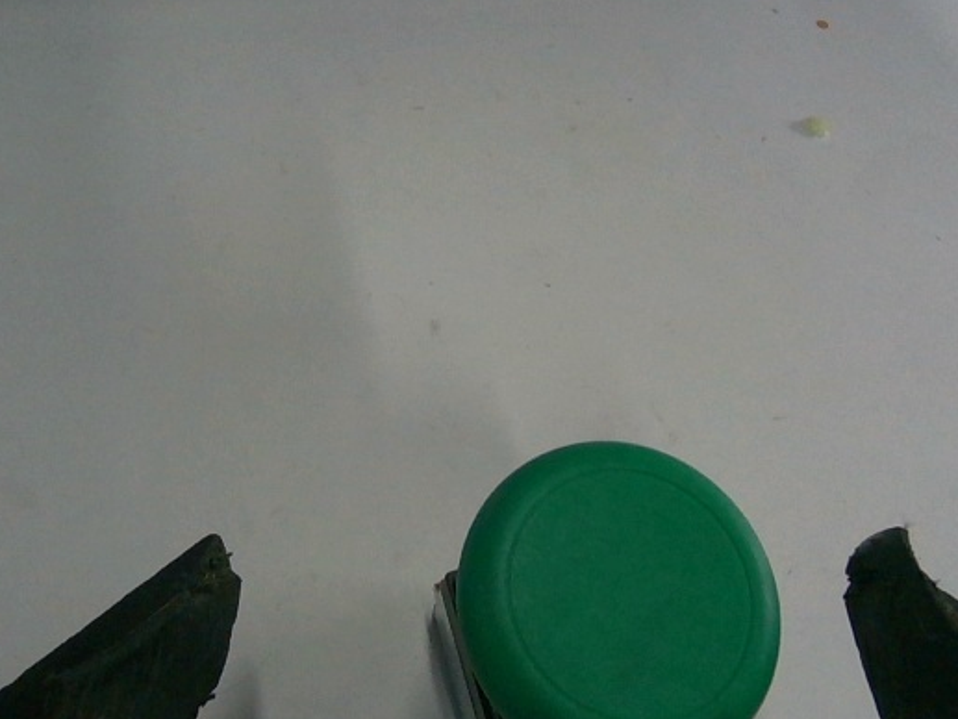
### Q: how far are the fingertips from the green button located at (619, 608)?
roughly 0.8 inches

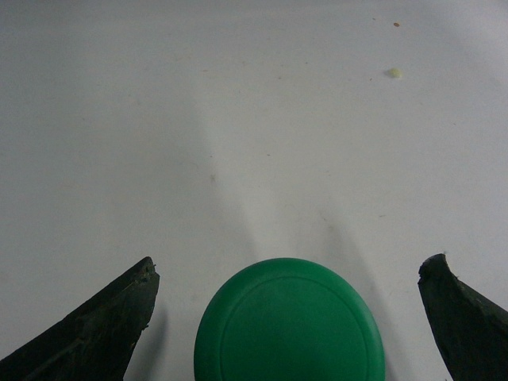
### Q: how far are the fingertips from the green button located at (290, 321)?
roughly 1.3 inches

